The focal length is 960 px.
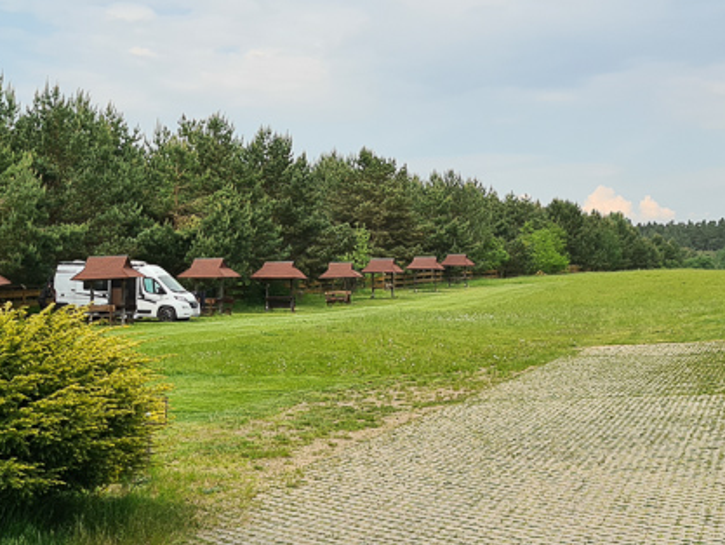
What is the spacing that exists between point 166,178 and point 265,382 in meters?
37.7

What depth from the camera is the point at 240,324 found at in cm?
3611

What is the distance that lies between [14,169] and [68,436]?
35.2 meters

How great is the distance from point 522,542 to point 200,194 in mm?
49960

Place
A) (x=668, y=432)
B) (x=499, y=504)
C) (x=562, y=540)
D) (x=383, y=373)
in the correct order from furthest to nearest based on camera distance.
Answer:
(x=383, y=373) > (x=668, y=432) > (x=499, y=504) > (x=562, y=540)

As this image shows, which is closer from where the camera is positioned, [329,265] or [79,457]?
[79,457]

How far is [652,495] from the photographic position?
8703 millimetres

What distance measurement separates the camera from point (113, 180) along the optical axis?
1878 inches

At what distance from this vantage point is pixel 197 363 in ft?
74.0

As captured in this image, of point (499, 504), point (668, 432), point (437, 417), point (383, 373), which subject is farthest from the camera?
point (383, 373)

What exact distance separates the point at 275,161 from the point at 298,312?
1440cm

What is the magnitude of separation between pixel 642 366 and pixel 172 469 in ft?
43.8

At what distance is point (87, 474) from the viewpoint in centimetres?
802

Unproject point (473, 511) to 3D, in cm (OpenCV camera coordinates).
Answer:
(99, 211, 849)

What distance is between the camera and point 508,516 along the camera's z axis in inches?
325

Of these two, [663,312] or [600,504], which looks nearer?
[600,504]

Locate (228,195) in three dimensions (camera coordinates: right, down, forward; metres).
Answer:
(-7.06, -4.07, 51.62)

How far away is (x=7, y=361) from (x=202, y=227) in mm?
41769

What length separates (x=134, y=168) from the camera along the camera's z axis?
5063 cm

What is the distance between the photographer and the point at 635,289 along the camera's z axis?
5749 cm

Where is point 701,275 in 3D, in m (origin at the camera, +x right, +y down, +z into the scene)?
(24.00, 0.25, 66.39)

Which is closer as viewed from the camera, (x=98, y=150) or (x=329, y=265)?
(x=98, y=150)

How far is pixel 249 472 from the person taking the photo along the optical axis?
1047 centimetres
